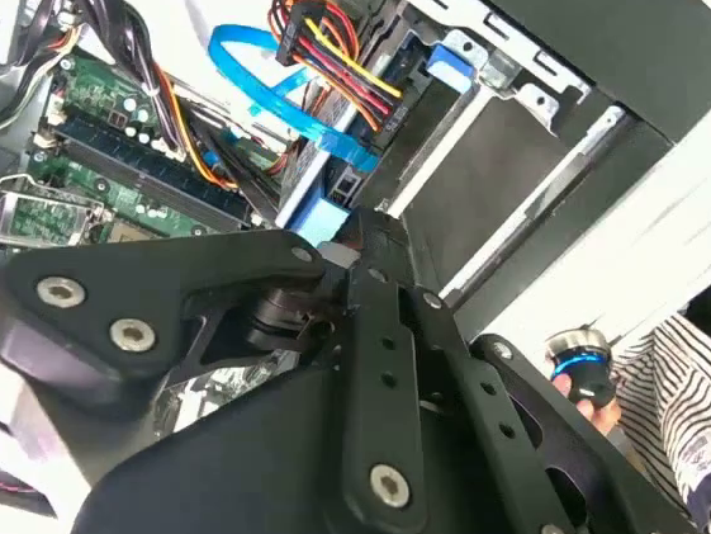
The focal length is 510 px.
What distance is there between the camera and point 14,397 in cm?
6.6

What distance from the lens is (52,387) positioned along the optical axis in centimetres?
6.5

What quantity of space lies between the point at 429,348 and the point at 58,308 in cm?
7.0

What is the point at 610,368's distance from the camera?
441 millimetres

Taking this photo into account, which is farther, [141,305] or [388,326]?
[388,326]

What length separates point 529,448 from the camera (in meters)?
0.08

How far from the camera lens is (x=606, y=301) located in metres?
0.41

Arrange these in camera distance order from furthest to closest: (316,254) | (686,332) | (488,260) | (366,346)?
(686,332) → (488,260) → (316,254) → (366,346)

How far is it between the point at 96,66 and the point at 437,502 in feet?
0.98

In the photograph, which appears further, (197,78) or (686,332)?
(686,332)

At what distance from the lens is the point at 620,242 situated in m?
0.38

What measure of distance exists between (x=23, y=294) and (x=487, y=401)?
0.247 feet

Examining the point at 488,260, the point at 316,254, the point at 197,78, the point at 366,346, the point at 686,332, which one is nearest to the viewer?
the point at 366,346

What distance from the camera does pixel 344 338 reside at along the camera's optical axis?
0.09 meters

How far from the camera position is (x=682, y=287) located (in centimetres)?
40.2

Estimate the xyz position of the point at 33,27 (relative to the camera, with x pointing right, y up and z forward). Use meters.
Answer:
(-0.152, 0.113, 0.229)

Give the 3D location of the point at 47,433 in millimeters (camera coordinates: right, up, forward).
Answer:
(-40, -22, 64)

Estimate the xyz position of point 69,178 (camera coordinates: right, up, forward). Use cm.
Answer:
(-18.1, 5.6, 31.0)

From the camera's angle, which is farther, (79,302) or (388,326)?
(388,326)

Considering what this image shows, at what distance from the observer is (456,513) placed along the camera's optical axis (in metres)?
0.07

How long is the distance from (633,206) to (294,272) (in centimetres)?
32.9

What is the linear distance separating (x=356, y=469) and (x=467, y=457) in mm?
29

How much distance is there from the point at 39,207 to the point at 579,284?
0.39 meters
